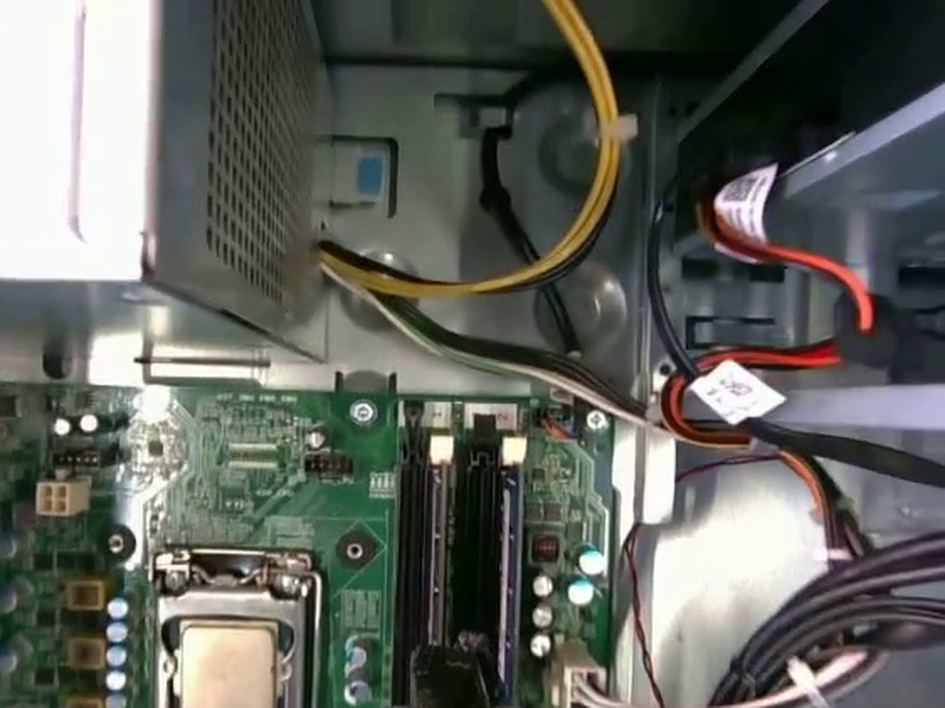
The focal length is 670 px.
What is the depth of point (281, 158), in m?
0.134
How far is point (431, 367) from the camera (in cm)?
21.8
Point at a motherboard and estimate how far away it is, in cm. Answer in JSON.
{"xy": [125, 581], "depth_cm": 20.8}
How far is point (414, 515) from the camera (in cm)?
20.6
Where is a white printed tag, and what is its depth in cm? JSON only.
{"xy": [730, 387], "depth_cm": 13.5}
